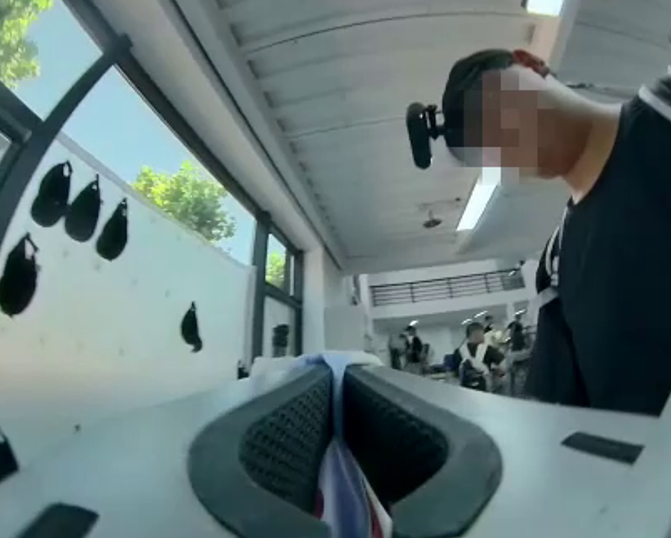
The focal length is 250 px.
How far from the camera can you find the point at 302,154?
1997 millimetres

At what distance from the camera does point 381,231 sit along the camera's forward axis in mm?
3386

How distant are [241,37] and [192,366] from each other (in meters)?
1.899

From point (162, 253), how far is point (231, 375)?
3.113ft

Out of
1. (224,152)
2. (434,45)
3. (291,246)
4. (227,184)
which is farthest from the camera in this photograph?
(291,246)

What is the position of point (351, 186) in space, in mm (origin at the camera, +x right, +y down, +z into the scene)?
(162, -834, 2446)

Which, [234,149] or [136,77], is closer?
[136,77]

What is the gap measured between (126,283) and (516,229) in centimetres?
449.8

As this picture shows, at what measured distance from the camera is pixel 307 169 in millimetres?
2180

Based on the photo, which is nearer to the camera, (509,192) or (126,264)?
(126,264)

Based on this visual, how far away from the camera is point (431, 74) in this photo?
1.284m

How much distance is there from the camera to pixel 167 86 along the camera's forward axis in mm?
998

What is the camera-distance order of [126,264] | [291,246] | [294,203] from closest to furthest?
[126,264] → [294,203] → [291,246]

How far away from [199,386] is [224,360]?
0.911 ft

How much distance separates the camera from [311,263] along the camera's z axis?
3093 millimetres

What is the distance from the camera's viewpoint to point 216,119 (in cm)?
126.2

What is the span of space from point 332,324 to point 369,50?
2518 millimetres

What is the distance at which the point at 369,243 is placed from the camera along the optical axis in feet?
12.370

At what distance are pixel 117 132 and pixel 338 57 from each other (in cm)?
126.8

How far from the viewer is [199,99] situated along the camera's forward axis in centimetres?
111.4

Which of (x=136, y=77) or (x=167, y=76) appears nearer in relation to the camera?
(x=136, y=77)

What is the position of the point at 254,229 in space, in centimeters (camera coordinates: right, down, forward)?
(-73.0, -34.8, 218.1)

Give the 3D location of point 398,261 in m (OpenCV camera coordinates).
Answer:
(1.035, -0.117, 4.097)
